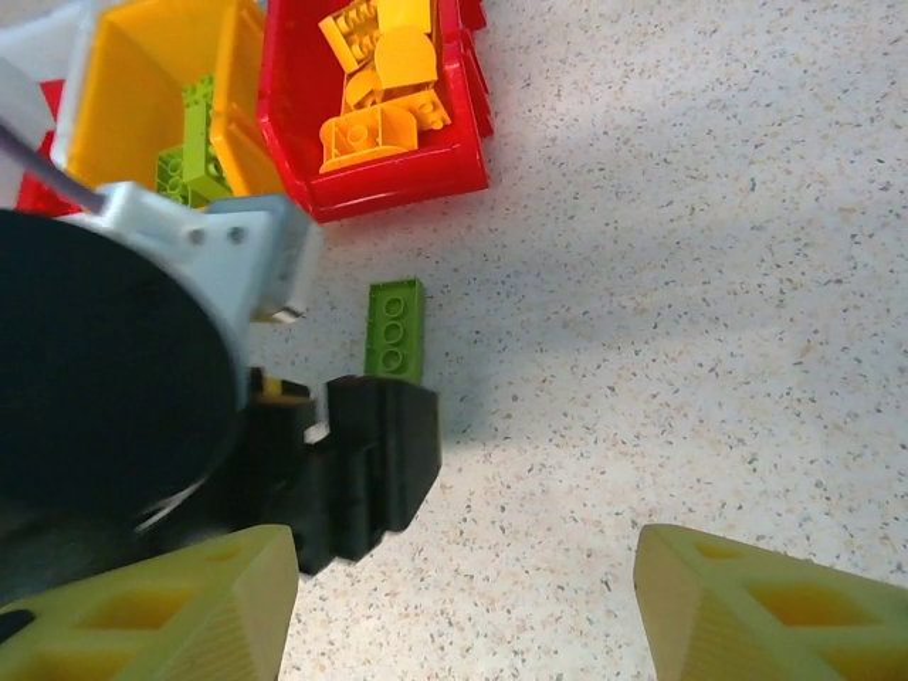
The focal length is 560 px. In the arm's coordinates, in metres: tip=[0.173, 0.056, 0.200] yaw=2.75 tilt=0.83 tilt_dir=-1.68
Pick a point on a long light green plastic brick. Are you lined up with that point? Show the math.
Long light green plastic brick: pixel (395, 301)
Spot straight below the gripper: (583, 541)
Offset right in the image ≈ -0.096 m
Offset up in the image ≈ 0.133 m
Image right, in the arm's axes = (cos(yaw), sin(yaw)) = (cos(2.75), sin(2.75)) = (-0.924, 0.382)
Image up, in the arm's axes = (-sin(yaw), cos(yaw)) = (-0.382, -0.924)
Move = offset right × image right + offset up × image up = -0.096 × (-0.924, 0.382) + 0.133 × (-0.382, -0.924) = (0.038, -0.160) m
New position = tip + move = (0.173, 0.056) + (0.038, -0.160) = (0.211, -0.104) m
Length of the move = √(0.038² + (-0.160)²) = 0.164 m
Lined up (within 0.02 m)? 0.164 ≥ 0.02, so no
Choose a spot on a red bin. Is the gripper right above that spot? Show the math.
Red bin: pixel (301, 85)
Spot straight below the gripper: (583, 541)
Offset right in the image ≈ -0.144 m
Offset up in the image ≈ 0.266 m
Image right, in the arm's axes = (cos(yaw), sin(yaw)) = (cos(2.75), sin(2.75)) = (-0.924, 0.382)
Image up, in the arm's axes = (-sin(yaw), cos(yaw)) = (-0.382, -0.924)
Move = offset right × image right + offset up × image up = -0.144 × (-0.924, 0.382) + 0.266 × (-0.382, -0.924) = (0.031, -0.301) m
New position = tip + move = (0.173, 0.056) + (0.031, -0.301) = (0.204, -0.245) m
Length of the move = √(0.031² + (-0.301)²) = 0.303 m
Lined up (within 0.02 m)? 0.303 ≥ 0.02, so no
